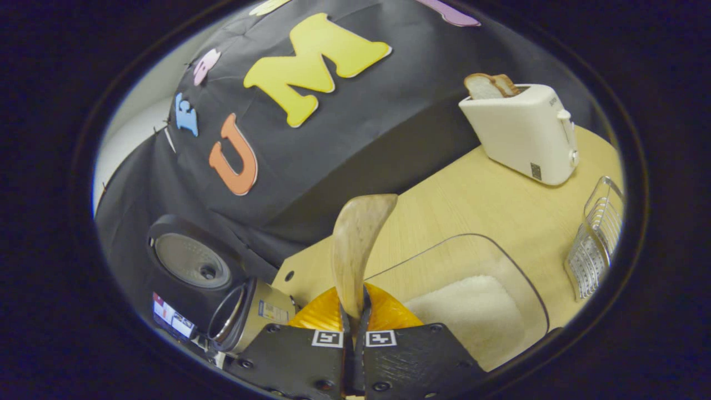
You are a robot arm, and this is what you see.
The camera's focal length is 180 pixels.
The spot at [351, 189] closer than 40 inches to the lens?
Yes

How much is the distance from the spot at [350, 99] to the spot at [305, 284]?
22.1 inches

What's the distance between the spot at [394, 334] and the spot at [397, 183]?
18.4 inches

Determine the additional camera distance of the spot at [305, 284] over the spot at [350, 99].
4.6 inches

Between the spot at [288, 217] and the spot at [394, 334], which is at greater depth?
The spot at [288, 217]

